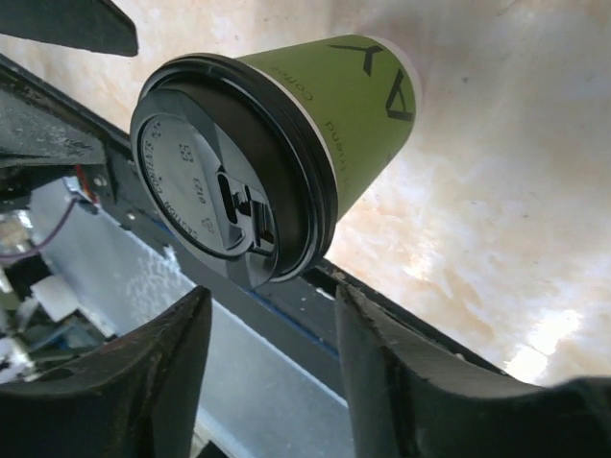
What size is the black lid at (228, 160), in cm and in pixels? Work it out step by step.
Actual span ≈ 8.1 cm
Opposite edges: (165, 65), (302, 270)
Span in pixels = sqrt((302 - 165)^2 + (270 - 65)^2) = 247 px
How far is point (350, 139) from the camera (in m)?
0.140
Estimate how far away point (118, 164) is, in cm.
45.7
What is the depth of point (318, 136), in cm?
12.6
